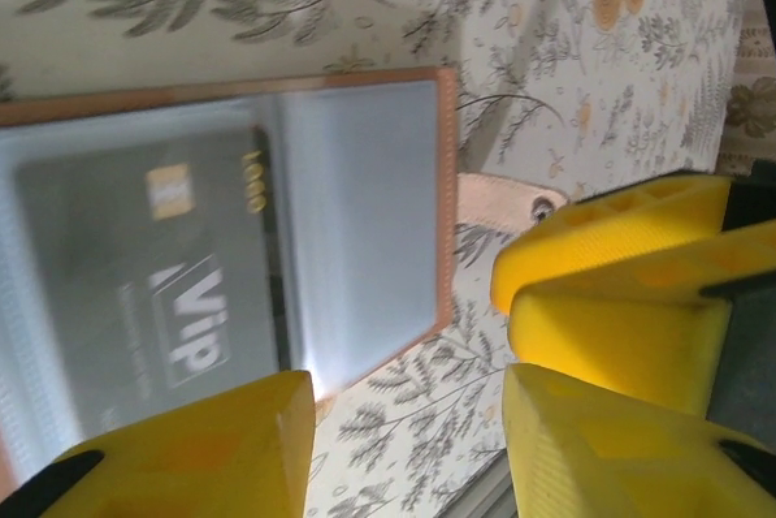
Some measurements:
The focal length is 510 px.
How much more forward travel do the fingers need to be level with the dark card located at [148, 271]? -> About 2.4 cm along the axis.
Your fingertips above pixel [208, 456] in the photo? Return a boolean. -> True.
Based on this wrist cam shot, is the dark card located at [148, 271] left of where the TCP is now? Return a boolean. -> True
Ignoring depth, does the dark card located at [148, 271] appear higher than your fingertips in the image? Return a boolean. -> True.
